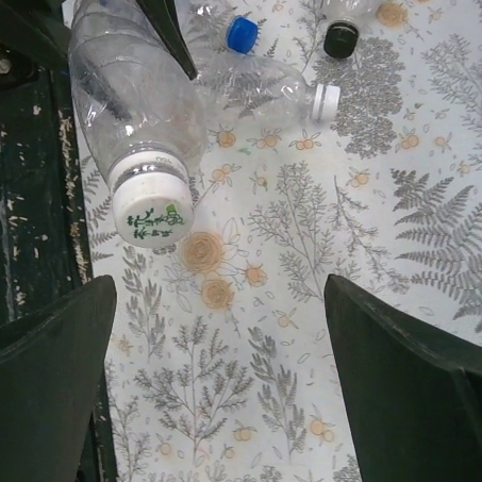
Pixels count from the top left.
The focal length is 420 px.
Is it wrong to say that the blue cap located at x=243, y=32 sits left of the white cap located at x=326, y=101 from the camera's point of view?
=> no
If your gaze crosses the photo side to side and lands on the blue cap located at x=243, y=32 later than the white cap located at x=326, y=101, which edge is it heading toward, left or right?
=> left
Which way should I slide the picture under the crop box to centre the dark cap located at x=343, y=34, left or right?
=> left
